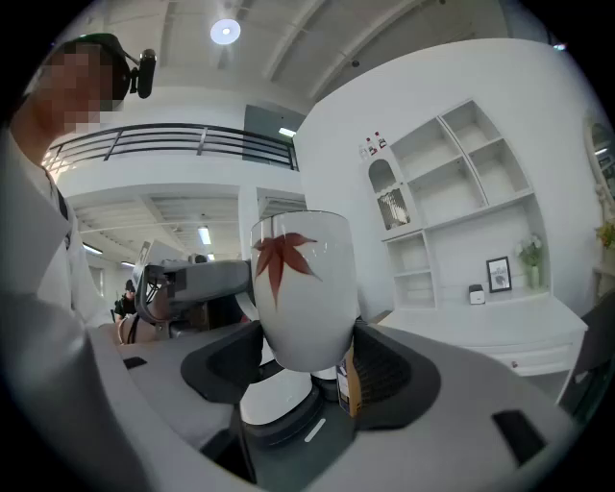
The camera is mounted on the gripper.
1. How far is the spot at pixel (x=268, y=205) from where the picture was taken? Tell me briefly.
Close to 275 centimeters.
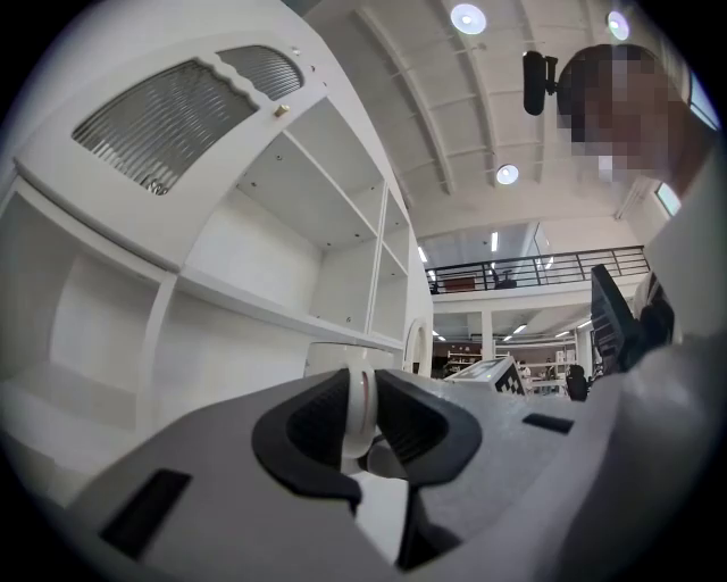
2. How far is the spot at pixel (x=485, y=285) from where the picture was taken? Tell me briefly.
Close to 379 centimeters.
